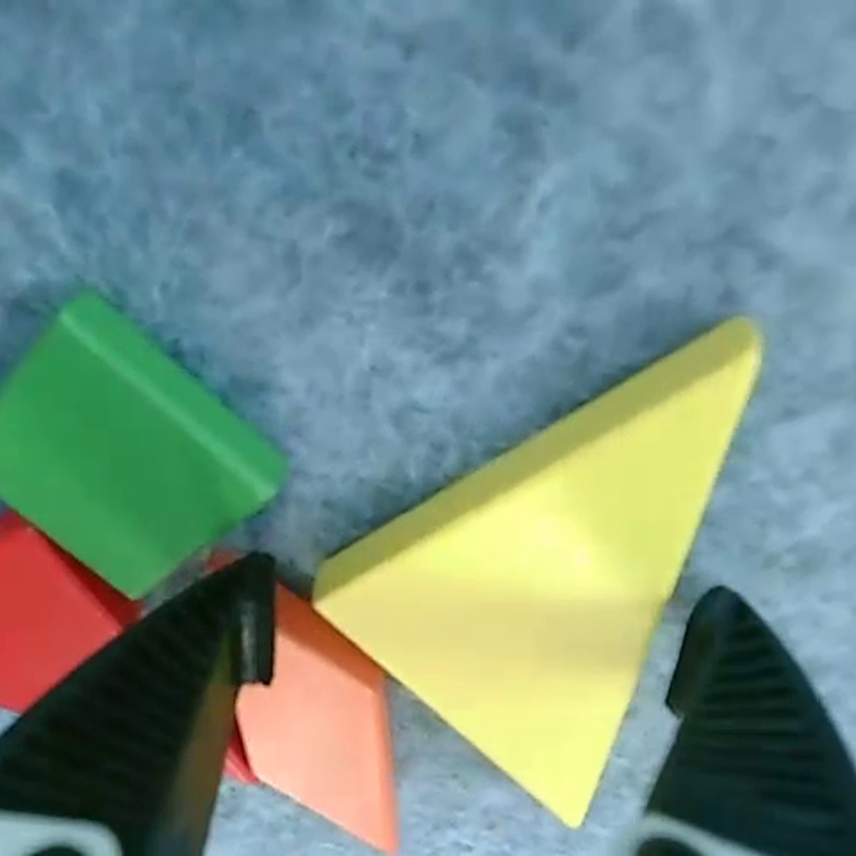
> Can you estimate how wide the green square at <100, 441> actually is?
35 millimeters.
